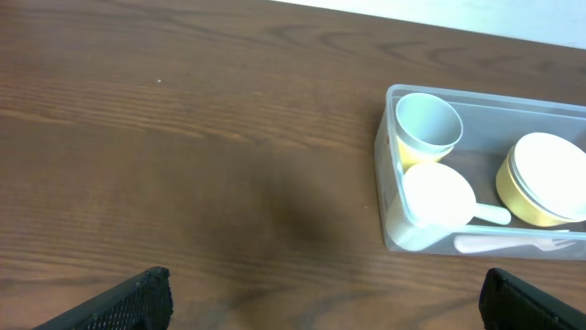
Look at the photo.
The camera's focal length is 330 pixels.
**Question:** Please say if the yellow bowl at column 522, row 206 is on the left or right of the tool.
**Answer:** right

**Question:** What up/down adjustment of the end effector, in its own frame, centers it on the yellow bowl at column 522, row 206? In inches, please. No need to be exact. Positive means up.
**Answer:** -5

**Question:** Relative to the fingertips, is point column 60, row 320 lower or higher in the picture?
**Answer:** lower

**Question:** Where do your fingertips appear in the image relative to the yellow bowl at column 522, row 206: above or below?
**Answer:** below

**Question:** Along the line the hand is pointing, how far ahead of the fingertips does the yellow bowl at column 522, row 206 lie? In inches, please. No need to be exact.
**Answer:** 10

